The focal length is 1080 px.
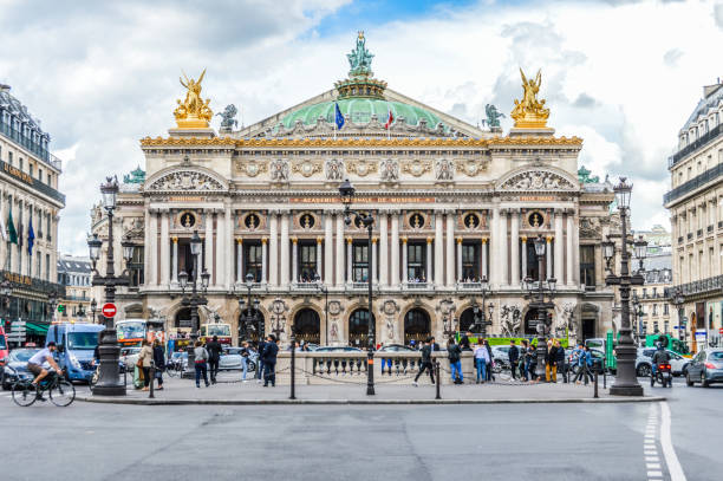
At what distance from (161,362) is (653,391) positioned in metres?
18.8

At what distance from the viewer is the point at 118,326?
72.9m

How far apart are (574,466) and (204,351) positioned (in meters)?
27.5

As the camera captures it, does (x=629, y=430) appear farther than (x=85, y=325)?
No

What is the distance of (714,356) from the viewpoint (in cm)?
4544

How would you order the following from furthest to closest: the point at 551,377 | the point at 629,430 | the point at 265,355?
the point at 551,377, the point at 265,355, the point at 629,430

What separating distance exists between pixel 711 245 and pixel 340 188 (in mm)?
49439

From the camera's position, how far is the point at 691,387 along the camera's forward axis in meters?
45.9

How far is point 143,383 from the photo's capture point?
39.4 m

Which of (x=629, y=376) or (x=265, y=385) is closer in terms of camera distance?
(x=629, y=376)

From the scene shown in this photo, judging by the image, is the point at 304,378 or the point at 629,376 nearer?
the point at 629,376

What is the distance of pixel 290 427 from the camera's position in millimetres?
24547

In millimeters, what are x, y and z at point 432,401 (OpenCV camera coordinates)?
(2223, 4996, 33500)

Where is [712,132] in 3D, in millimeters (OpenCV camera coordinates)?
(25815, -7896, 79125)

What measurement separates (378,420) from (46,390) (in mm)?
12280

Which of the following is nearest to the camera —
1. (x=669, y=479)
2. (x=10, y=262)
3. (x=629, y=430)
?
(x=669, y=479)

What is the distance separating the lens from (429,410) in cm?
3039

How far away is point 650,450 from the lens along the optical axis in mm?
19531

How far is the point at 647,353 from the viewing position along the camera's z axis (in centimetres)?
5731

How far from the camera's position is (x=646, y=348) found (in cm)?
5919

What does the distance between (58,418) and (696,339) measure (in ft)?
191

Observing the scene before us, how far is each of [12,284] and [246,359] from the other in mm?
27463

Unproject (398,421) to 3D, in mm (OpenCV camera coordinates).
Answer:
(910, 4418, 26328)
